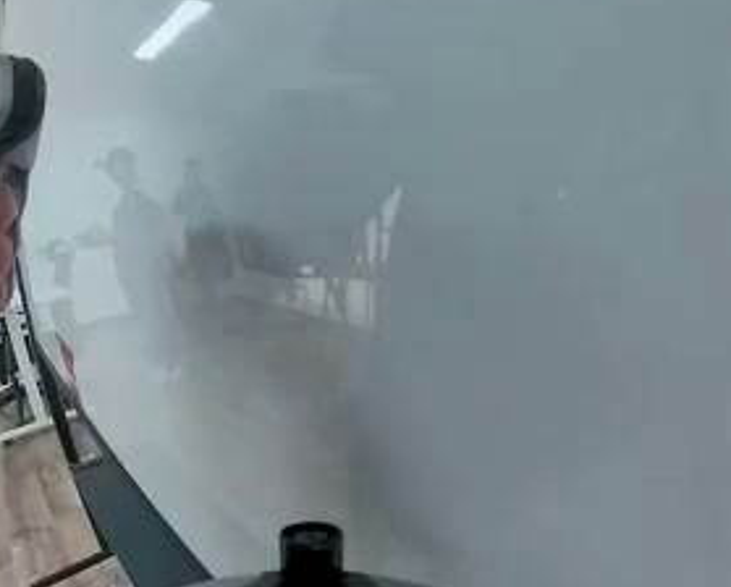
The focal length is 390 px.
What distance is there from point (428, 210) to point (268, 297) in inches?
2.75

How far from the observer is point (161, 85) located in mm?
173

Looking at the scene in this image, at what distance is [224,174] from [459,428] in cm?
12.3

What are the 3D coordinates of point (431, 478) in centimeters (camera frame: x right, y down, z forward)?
(1.9, 5.1, 10.2)

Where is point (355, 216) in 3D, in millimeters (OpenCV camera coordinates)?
(-3, -21, 110)

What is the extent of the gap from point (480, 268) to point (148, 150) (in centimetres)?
18.6

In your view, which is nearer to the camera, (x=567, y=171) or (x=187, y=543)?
(x=567, y=171)

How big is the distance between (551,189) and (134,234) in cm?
22.5

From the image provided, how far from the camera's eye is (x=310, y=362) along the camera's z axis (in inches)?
5.09

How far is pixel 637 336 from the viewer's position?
0.224 feet

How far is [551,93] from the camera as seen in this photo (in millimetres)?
74

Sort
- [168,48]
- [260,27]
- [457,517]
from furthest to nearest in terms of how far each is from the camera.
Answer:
[168,48] → [260,27] → [457,517]

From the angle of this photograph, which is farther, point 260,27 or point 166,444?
point 166,444

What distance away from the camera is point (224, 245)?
15.5cm

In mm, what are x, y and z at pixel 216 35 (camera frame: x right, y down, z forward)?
(-54, -103, 140)

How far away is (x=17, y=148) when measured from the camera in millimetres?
102

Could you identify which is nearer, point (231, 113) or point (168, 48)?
point (231, 113)

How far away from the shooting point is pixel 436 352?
0.098 meters

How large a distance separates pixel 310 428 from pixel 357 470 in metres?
0.024

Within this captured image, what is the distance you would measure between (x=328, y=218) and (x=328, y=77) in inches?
1.57

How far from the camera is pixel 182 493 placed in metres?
0.236

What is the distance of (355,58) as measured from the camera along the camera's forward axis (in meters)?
0.102

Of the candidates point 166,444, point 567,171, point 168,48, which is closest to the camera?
point 567,171
